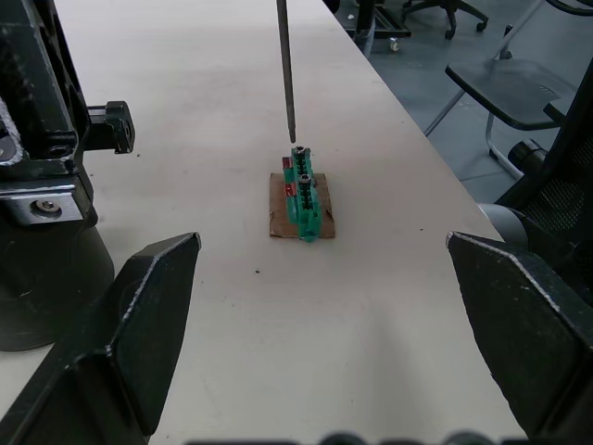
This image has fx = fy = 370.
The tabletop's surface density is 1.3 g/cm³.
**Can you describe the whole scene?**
A robot gripper's dark jaws are spread open over a pale tabletop, with a small green object on a brown square between them. A thin dark rod points down at the object from above. Chairs stand on a grey floor in the background.

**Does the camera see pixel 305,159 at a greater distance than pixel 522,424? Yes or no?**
Yes

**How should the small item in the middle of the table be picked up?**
Gently, by its sides

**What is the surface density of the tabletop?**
1.3 g/cm³

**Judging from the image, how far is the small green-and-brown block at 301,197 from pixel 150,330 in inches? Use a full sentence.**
A straight line from the small green-and-brown block at 301,197 to pixel 150,330 would be 3.7 in long.

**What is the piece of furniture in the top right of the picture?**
It is a chair with a flat dark seat and metal legs.

